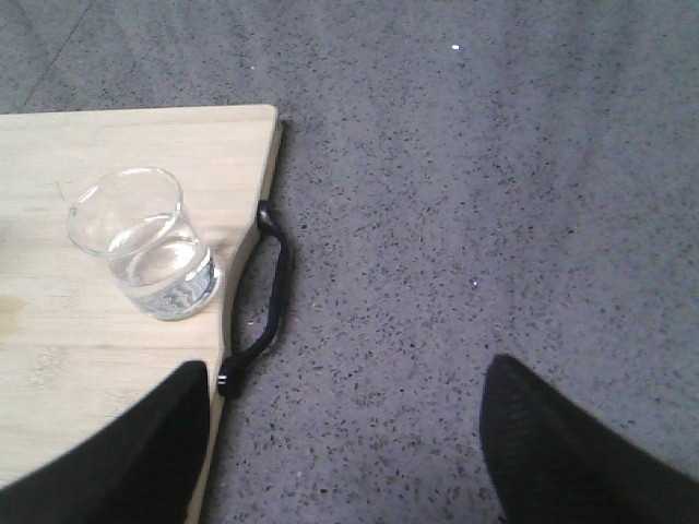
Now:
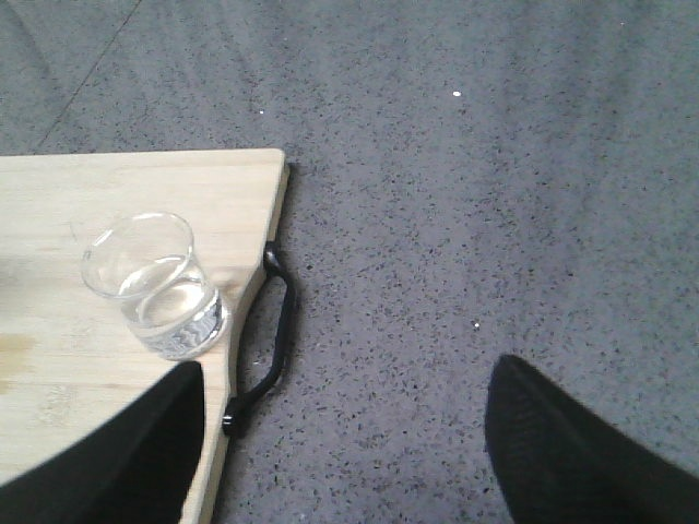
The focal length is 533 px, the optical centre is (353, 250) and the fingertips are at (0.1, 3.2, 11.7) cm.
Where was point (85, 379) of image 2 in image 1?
[77, 340]
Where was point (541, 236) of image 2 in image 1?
[541, 193]
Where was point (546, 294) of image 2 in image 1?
[546, 251]
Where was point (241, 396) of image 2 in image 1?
[236, 356]
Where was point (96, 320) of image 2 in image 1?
[86, 280]
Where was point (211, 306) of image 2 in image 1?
[203, 266]
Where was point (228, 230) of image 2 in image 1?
[220, 189]
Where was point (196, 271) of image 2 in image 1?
[187, 229]
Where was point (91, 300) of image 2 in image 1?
[80, 260]
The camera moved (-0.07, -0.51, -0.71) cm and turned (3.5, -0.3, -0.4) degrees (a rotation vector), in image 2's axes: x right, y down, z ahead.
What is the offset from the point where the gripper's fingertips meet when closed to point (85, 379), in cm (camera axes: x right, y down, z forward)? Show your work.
Same point in image 1: (77, 340)
Lens distortion: small
Without the rotation = (77, 340) rotated by (-3.5, 0.3, 0.4) degrees = (76, 372)
Disparity in x = 76 - 85 = -9 px, too small to triangulate
Depth ≈ 26.4 cm
Right of the camera ≈ -13.1 cm
Down from the camera ≈ 6.3 cm
Offset = (right, down, depth) - fingertips = (-13.1, 6.3, 26.4) - (0.1, 3.2, 11.7) = (-13.2, 3.1, 14.7) cm
Between the fingers? no
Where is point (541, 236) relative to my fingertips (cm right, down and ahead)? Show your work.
Same point in image 1: (541, 193)
Lens distortion: small
Without the rotation = (541, 193) rotated by (-3.5, 0.3, 0.4) degrees = (544, 227)
Disparity in y = 227 - 236 = -9 px, too small to triangulate
Depth ≈ 31.3 cm
Right of the camera = (x - centre x) · depth / focal length = (541 - 353) · 31.3 / 533 = 11.0 cm
Down from the camera = (y - centre y) · depth / focal length = (236 - 250) · 31.3 / 533 = -0.8 cm
Offset = (right, down, depth) - fingertips = (11.0, -0.8, 31.3) - (0.1, 3.2, 11.7) = (10.9, -4.0, 19.6) cm
Between the fingers? no
